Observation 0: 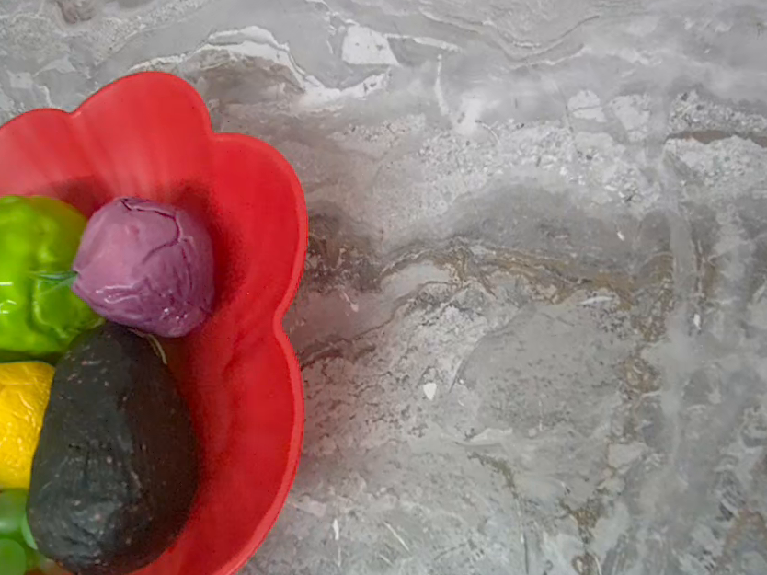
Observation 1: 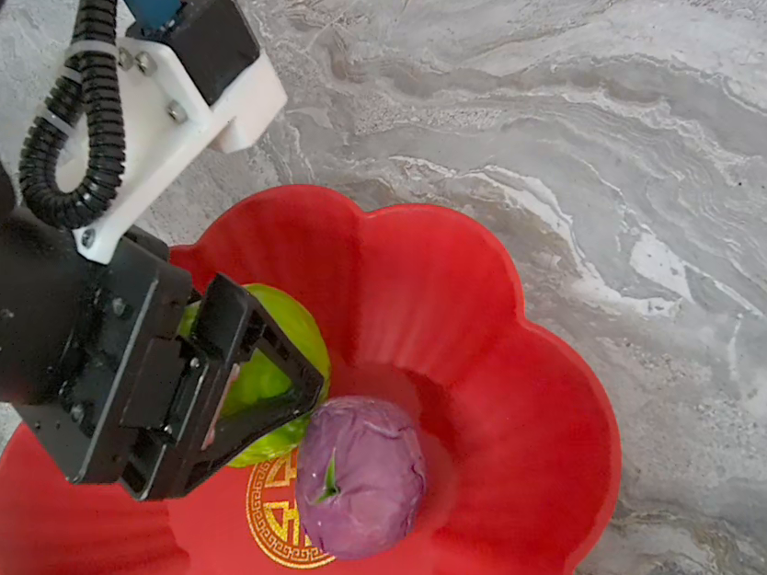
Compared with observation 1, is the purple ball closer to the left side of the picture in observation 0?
Yes
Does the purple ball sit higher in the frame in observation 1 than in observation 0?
No
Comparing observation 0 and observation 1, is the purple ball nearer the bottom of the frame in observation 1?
Yes
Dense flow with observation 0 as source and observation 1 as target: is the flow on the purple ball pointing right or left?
Right
